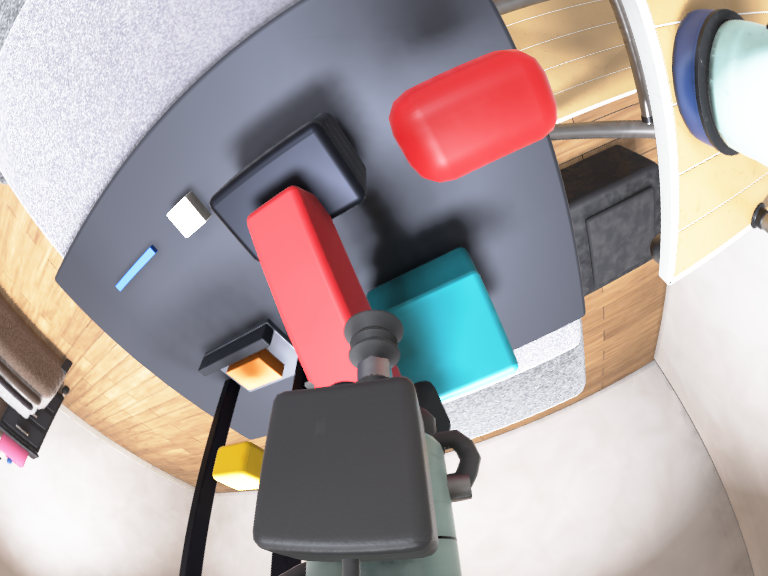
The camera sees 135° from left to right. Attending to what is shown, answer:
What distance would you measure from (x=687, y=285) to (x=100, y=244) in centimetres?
256.6

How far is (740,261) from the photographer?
85.1cm

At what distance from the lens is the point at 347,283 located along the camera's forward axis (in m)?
0.264

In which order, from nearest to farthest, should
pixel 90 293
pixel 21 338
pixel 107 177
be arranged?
pixel 107 177 → pixel 90 293 → pixel 21 338

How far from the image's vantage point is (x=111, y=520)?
2220 millimetres

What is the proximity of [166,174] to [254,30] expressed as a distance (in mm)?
216

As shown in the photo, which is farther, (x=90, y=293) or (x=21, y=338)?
(x=21, y=338)

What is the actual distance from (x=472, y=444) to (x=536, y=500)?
2834 millimetres

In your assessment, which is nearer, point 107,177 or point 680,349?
point 107,177

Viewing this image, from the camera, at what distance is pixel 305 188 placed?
0.278 m

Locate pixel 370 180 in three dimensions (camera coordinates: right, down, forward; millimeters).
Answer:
(-16, -130, 377)

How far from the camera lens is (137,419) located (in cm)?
241.0

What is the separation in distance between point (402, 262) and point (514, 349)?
30.3 centimetres

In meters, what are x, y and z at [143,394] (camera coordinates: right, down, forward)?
(-2.035, 0.901, 2.120)

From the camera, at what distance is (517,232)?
0.428 meters

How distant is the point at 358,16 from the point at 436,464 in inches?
14.99

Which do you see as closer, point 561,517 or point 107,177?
point 107,177

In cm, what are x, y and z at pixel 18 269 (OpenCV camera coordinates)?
(-270.7, -13.7, 129.0)

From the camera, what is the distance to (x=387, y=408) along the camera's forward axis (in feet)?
0.193

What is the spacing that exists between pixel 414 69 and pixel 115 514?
4.969 meters

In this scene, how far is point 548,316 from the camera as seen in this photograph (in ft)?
1.751

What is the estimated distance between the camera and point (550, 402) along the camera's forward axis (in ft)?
3.016

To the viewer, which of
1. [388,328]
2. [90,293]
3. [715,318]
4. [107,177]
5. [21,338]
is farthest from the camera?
[21,338]
